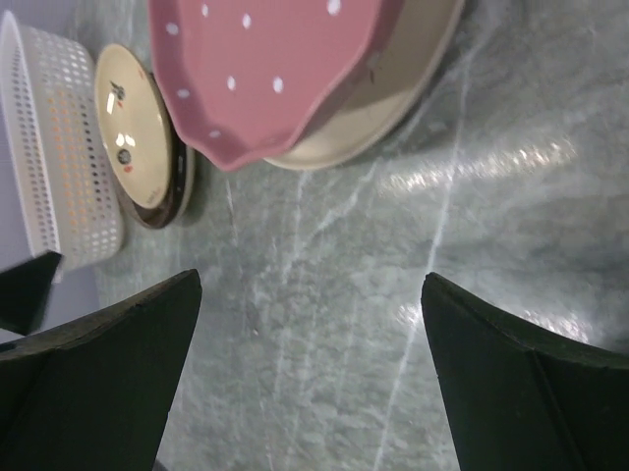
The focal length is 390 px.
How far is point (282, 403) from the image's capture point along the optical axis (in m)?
0.321

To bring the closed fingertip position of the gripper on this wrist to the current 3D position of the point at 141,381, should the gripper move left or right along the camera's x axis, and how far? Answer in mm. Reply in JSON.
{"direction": "left", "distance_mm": 44}

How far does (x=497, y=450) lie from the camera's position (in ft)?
0.273

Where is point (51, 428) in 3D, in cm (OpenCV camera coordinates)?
(-5.0, 3.6, 7.1)

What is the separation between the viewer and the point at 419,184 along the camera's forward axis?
0.659ft

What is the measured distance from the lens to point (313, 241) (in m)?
0.265

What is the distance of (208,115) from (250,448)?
1.044 feet

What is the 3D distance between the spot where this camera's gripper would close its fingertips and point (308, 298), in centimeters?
13.2

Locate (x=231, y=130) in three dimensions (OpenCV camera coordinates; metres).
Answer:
(-0.049, -0.056, 0.209)

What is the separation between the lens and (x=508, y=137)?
16.6 cm

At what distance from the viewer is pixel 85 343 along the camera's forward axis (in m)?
0.080

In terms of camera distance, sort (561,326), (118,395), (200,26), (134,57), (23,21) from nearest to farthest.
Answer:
1. (118,395)
2. (561,326)
3. (200,26)
4. (134,57)
5. (23,21)

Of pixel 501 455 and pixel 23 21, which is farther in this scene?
pixel 23 21

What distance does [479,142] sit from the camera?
0.577 ft

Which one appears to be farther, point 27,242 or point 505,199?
point 27,242

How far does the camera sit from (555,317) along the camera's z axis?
0.163 meters

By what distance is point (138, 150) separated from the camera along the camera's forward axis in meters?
0.403

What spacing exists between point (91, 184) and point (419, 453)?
489 mm

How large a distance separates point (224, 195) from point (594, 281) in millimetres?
274

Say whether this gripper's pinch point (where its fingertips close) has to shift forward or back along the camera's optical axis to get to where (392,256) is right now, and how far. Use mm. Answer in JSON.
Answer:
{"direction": "forward", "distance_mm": 70}

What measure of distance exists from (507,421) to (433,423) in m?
0.155

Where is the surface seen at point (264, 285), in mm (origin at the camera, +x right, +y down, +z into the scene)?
(-46, 42, 314)

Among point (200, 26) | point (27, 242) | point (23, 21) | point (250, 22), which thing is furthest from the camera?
point (27, 242)

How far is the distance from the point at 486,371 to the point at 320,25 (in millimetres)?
140

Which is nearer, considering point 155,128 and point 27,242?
point 155,128

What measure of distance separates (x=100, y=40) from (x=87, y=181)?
189 mm

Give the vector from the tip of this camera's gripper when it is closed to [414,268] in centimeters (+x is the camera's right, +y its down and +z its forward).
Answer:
(5.6, 0.1, 6.1)
